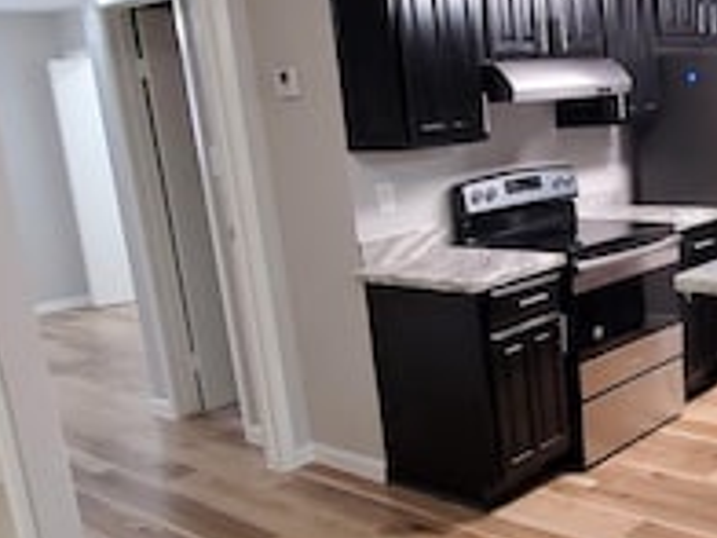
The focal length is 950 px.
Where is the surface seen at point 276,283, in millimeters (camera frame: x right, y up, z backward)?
(-289, -64, -4160)

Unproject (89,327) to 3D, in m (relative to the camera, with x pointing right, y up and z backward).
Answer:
(-1.82, -0.43, -7.66)

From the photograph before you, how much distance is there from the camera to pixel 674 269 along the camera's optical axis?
13.7ft

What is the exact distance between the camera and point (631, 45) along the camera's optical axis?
4.38 meters

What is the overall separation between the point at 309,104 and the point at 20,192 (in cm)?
478

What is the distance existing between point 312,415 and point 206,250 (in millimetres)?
1254

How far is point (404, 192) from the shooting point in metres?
3.98

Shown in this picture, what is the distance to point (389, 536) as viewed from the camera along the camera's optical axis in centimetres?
347

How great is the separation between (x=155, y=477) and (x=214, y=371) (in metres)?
0.96

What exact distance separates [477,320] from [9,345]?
1.44m

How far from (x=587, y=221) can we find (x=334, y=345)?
144 cm

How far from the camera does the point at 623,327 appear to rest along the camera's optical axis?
3943 mm

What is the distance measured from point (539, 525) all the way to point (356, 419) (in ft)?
3.27

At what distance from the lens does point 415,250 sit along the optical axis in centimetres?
394

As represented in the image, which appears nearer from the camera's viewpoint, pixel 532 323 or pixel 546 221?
pixel 532 323

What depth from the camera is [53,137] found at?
814 cm

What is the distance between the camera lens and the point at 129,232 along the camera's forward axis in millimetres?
5161

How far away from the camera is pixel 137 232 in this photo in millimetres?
5117

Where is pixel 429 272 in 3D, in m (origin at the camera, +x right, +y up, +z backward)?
(0.29, -0.01, -3.56)
